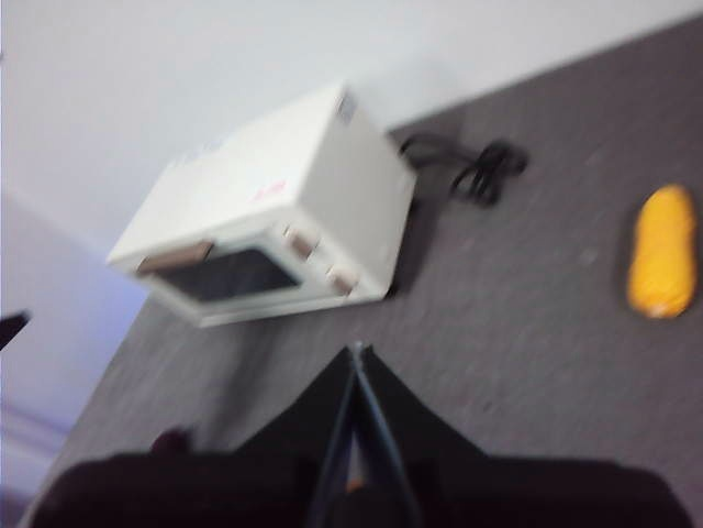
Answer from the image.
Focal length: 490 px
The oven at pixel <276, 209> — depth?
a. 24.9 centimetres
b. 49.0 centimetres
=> b
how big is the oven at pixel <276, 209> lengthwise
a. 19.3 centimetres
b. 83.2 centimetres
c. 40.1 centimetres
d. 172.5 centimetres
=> c
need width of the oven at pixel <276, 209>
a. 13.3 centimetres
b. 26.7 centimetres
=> b
